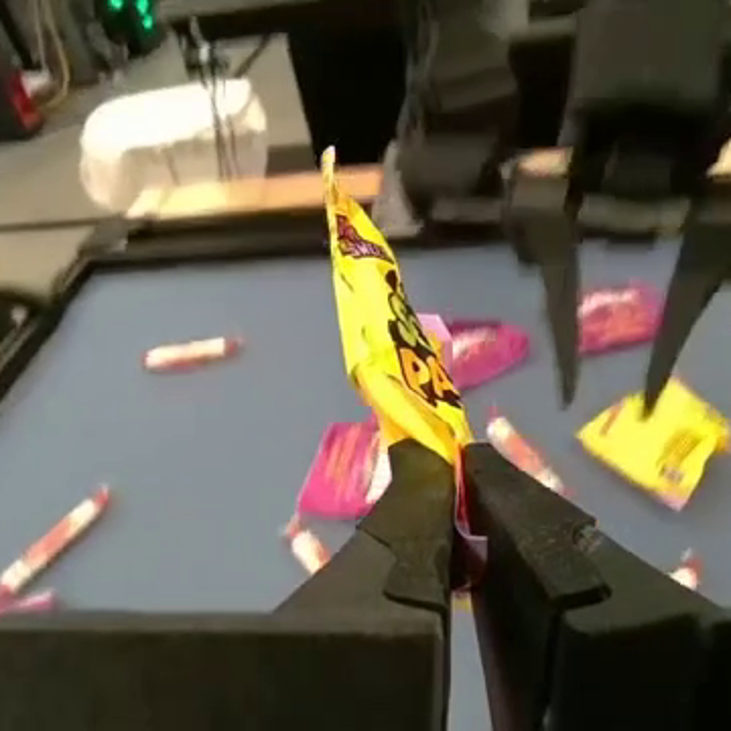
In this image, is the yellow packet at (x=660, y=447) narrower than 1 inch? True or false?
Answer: false
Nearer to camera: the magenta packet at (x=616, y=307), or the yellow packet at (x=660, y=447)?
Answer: The yellow packet is the nearer one.
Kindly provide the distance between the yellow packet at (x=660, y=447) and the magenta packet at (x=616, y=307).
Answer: Close to 14.8 centimeters.
